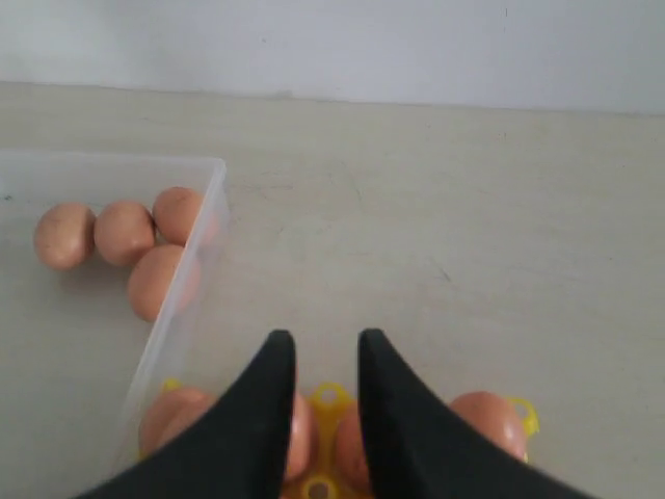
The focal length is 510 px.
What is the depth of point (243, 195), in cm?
45.1
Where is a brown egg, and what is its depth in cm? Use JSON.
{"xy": [63, 241], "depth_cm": 36.7}
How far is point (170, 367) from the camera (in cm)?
33.3
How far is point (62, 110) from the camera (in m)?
0.56
